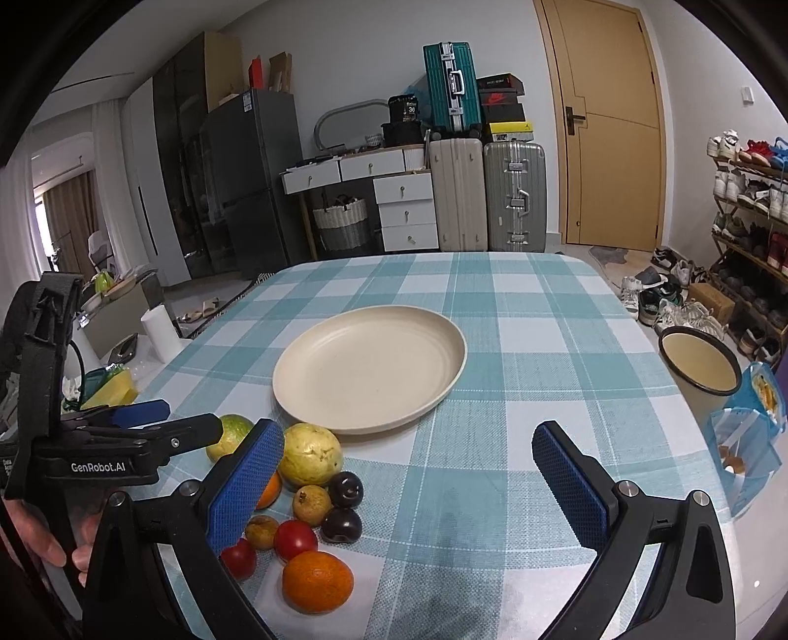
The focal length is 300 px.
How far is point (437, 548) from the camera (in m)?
0.164
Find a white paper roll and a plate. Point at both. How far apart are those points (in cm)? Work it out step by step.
White paper roll: at (157, 323), depth ≈ 55.1 cm
Plate: at (368, 369), depth ≈ 32.8 cm
Gap in the image plane ≈ 57.6 cm
Depth gap = 55.1 − 32.8 = 22.3 cm
Total distance = √(gap in the image plane² + depth gap²) = √(57.6² + 22.3²) = 61.8 cm
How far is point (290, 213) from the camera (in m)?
2.080
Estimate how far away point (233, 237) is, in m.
2.245
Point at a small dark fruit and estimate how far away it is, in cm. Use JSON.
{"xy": [345, 490], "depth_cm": 18.8}
